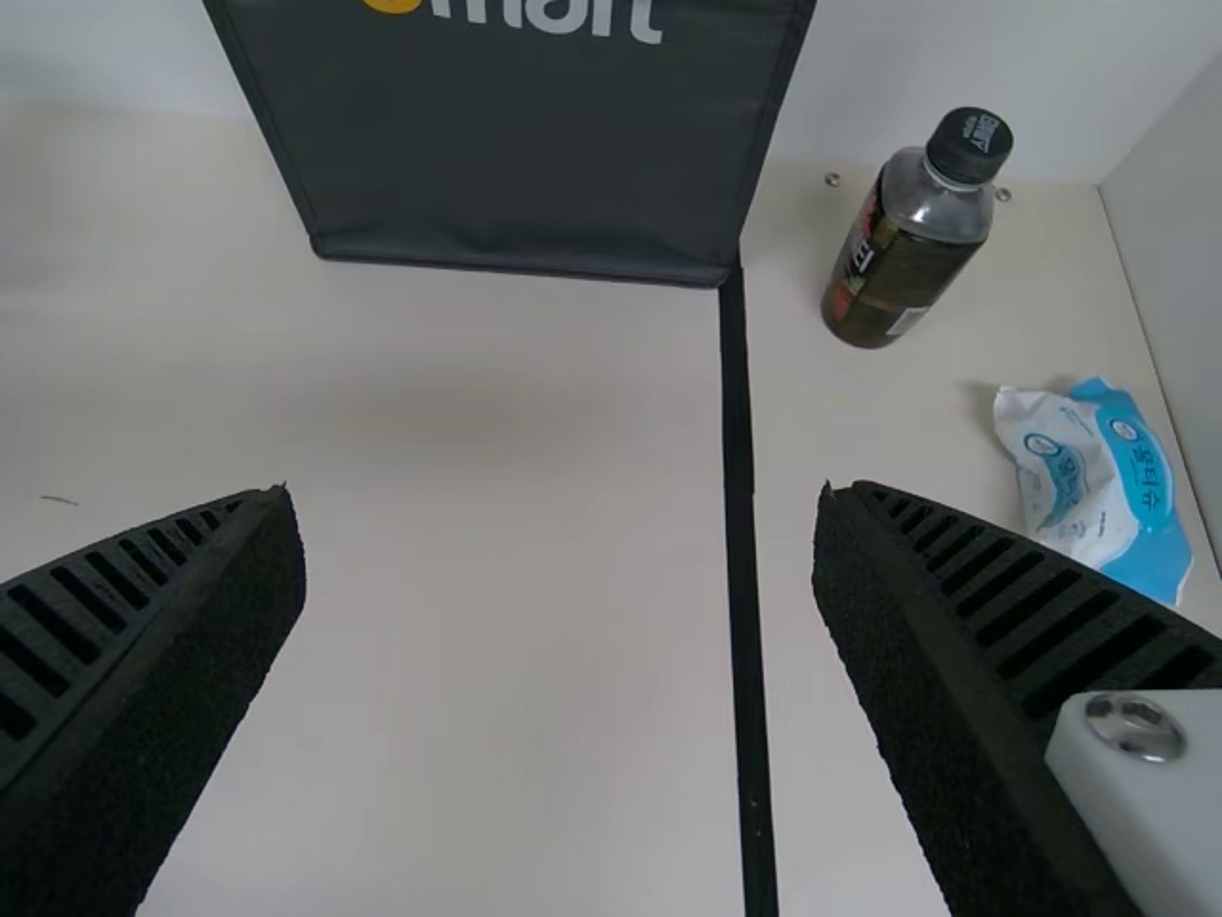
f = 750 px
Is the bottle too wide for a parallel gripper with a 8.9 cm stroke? No.
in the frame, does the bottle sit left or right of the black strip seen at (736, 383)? Right.
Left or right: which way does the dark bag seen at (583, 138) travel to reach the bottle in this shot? Right.
